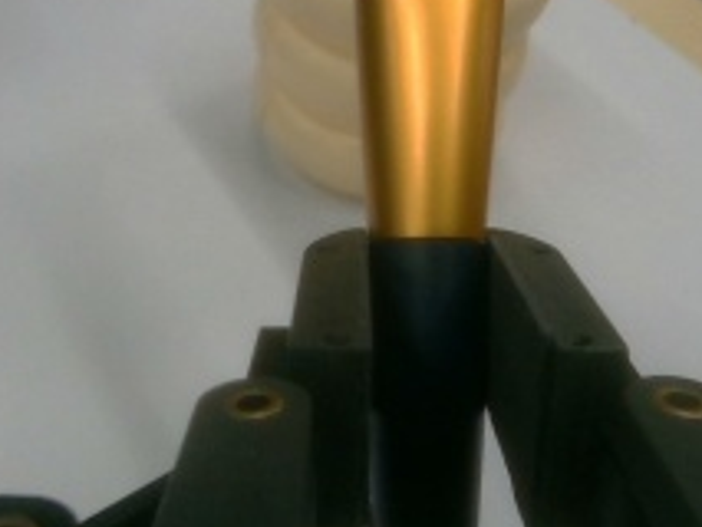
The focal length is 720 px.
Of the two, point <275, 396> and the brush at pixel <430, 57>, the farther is the brush at pixel <430, 57>.
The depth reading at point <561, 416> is 7.2 centimetres.
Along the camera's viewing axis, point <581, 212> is 29.5 centimetres out.
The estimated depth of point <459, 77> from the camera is 8.8 centimetres.
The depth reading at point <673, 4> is 44.2 centimetres.
